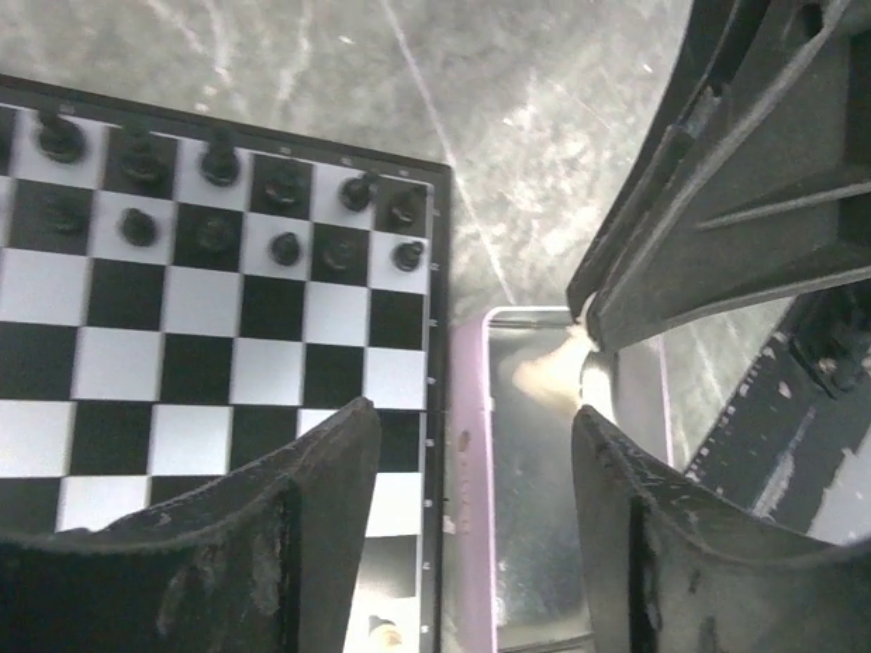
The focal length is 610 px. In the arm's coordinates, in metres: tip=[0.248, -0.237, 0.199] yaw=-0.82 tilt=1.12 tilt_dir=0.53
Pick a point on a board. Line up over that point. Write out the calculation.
Board: at (130, 352)
Going straight down, the gripper lands at: (344, 434)
Gap right in the image ≈ -0.098 m
Gap up in the image ≈ 0.033 m
Image right, in the arm's axes = (cos(yaw), sin(yaw)) = (cos(-0.82), sin(-0.82)) = (0.682, -0.731)
Image up, in the arm's axes = (-sin(yaw), cos(yaw)) = (0.731, 0.682)
Move = gap right × image right + gap up × image up = -0.098 × (0.682, -0.731) + 0.033 × (0.731, 0.682) = (-0.043, 0.094) m
New position = tip + move = (0.248, -0.237) + (-0.043, 0.094) = (0.205, -0.143) m
Length of the move = √((-0.043)² + 0.094²) = 0.103 m
Already lined up (within 0.02 m)? 0.103 ≥ 0.02, so no
